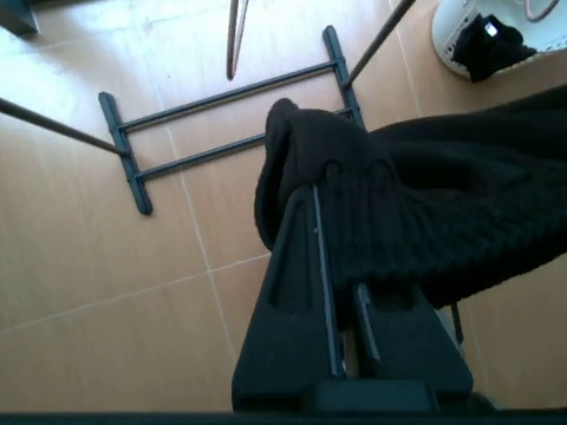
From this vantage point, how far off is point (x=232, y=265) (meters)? 1.25 metres
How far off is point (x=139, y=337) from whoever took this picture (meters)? 1.24 metres
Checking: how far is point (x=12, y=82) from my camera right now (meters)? 1.18 metres
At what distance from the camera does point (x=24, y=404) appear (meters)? 1.22 metres
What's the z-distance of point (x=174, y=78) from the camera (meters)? 1.22 metres
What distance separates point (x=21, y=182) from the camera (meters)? 1.20 metres
